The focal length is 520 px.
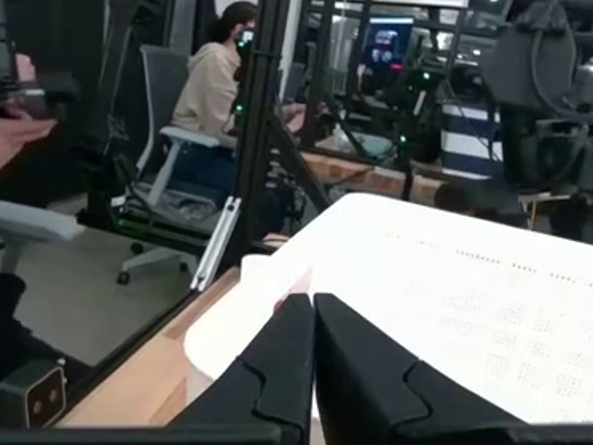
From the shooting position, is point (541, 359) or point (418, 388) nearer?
point (418, 388)

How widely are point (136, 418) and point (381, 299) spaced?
23.4 centimetres

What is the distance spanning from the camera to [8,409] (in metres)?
0.376

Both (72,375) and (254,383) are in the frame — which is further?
(72,375)

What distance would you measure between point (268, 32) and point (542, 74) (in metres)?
0.393

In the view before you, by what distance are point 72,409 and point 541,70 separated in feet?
1.532

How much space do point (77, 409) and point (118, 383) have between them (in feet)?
0.159

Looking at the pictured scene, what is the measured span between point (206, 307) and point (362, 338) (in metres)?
0.588

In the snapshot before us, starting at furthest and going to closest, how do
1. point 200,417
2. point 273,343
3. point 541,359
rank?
point 541,359, point 273,343, point 200,417

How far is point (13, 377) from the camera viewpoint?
0.384m

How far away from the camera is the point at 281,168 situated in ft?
2.523

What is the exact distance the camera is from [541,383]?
1.332 feet

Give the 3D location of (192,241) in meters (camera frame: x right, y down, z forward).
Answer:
(-0.178, 0.032, 0.871)

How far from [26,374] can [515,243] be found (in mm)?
393

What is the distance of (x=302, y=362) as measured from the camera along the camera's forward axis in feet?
0.243

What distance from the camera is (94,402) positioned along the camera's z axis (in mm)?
450

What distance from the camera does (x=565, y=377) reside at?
1.313 ft

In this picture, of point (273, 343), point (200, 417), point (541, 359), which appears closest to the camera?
point (200, 417)

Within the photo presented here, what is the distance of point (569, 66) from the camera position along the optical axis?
1.278ft

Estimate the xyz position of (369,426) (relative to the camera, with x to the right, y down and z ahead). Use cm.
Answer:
(1.0, 2.7, 6.9)

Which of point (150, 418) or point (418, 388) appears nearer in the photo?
point (418, 388)

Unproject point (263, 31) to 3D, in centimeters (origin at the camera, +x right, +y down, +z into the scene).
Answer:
(-4.4, -25.1, 68.8)

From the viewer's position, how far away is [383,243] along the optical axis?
42.8 centimetres
